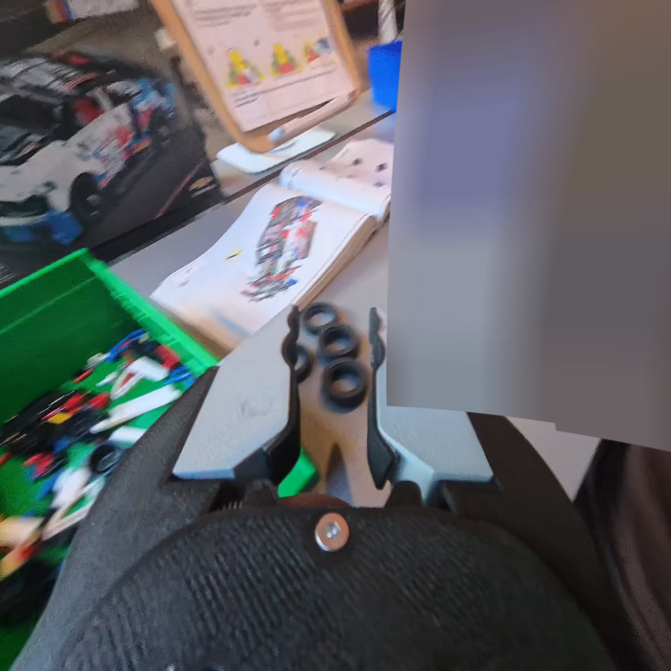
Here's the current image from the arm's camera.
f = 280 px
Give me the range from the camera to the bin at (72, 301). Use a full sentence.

From where the picture was taken, the bin at (72, 301) is about 275 mm away.

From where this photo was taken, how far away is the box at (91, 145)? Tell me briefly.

The depth at the box at (91, 145) is 387 mm.

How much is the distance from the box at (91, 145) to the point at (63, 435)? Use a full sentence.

Going straight from the box at (91, 145) to the point at (63, 435) covers 386 mm.

